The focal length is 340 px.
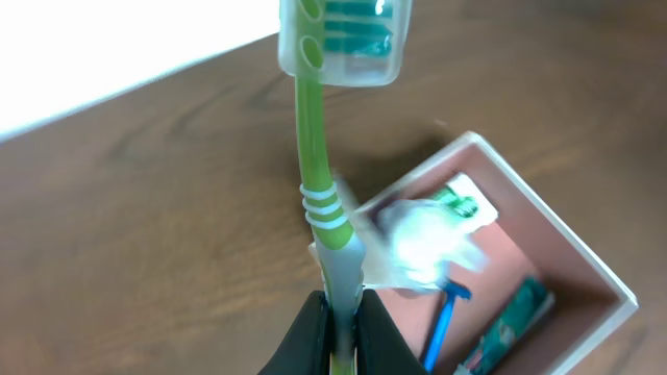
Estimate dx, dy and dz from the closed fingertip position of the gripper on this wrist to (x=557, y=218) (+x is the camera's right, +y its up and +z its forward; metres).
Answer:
(0.195, 0.007, 0.200)

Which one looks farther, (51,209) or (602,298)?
(51,209)

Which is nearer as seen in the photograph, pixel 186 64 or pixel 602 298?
pixel 602 298

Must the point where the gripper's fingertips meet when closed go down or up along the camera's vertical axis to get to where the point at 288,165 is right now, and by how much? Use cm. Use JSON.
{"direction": "up", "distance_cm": 6.3}

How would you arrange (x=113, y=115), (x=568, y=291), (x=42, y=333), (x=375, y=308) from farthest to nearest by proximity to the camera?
(x=113, y=115)
(x=42, y=333)
(x=568, y=291)
(x=375, y=308)

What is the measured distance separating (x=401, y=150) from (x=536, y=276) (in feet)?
0.67

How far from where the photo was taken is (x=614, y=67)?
0.45 metres

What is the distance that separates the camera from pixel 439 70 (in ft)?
1.52

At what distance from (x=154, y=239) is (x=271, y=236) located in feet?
0.46

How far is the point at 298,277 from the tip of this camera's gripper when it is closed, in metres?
0.29

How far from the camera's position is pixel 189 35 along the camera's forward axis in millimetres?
444

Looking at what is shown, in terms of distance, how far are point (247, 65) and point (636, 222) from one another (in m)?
0.52

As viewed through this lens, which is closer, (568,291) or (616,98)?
(568,291)

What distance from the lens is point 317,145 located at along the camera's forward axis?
0.07 meters

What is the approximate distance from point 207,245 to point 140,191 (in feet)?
0.39

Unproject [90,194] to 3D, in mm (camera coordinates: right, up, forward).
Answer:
(-311, -8, 424)

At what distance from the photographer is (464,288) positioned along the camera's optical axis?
1.161 ft

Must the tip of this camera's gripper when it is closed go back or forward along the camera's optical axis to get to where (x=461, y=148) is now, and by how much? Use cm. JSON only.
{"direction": "forward", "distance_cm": 23.7}

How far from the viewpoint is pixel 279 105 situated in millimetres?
457

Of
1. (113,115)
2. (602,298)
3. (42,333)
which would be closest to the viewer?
(602,298)

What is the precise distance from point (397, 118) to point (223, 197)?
24.2 cm

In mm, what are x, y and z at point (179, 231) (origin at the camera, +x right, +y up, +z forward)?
(-186, -52, 401)

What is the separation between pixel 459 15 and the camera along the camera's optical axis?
49.7 cm

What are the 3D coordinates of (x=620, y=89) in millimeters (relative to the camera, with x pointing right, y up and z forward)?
(374, 130, 439)

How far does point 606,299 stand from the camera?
0.28m

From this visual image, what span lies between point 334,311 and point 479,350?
0.30m

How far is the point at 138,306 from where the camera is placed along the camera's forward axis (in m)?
0.37
